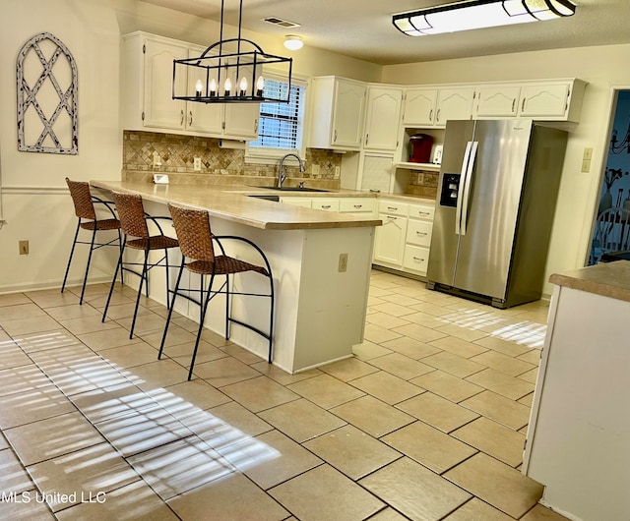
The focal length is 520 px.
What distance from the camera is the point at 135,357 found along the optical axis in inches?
120

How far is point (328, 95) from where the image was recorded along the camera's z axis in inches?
224

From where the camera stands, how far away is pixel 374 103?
5980 mm

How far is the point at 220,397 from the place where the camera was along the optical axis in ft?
8.64

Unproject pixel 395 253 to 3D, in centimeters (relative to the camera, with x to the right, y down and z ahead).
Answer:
(88, -8, 575)

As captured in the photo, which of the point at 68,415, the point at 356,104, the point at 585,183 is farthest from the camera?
the point at 356,104

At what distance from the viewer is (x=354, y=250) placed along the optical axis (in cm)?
316

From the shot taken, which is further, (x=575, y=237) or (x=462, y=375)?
(x=575, y=237)

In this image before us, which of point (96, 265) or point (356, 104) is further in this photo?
point (356, 104)

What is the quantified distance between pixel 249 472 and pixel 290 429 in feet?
1.24

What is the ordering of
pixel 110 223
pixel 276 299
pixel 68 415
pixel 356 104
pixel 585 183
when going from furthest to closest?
pixel 356 104 > pixel 585 183 > pixel 110 223 > pixel 276 299 > pixel 68 415

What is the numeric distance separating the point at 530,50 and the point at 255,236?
364 centimetres

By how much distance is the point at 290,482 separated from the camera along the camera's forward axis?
200 cm

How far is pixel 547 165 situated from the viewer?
4.73m

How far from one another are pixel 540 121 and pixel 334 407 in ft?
12.1

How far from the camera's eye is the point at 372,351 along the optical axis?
3.46 m

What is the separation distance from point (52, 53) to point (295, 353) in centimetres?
304

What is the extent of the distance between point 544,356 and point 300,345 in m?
1.42

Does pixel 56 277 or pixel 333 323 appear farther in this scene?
pixel 56 277

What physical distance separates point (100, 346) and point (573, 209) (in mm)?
4262

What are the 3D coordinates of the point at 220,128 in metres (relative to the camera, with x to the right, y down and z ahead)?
(-0.87, -1.22, 4.80)

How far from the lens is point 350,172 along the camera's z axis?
6.31 meters

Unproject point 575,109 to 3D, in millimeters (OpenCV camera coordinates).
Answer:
(2360, -1370, 4734)
